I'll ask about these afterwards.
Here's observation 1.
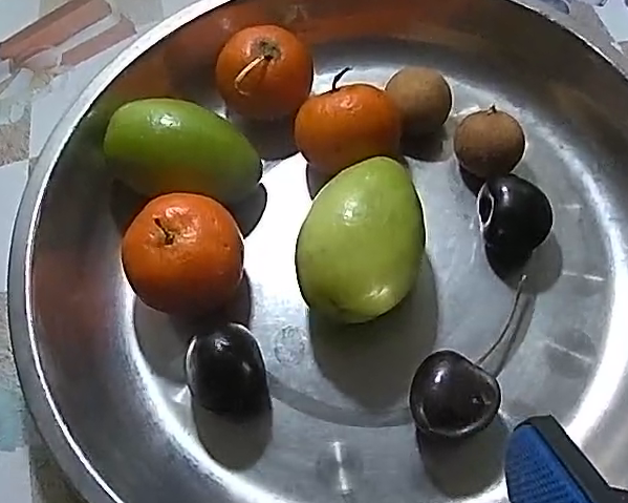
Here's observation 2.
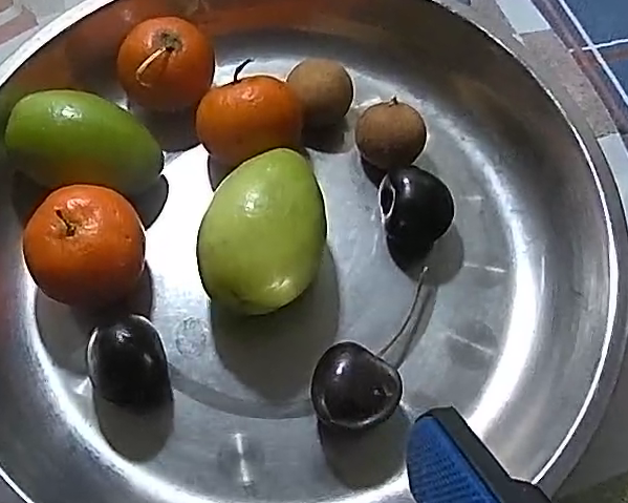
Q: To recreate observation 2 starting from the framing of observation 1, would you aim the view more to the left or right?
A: right
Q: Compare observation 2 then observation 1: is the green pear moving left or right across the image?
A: right
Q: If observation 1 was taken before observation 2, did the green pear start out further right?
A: yes
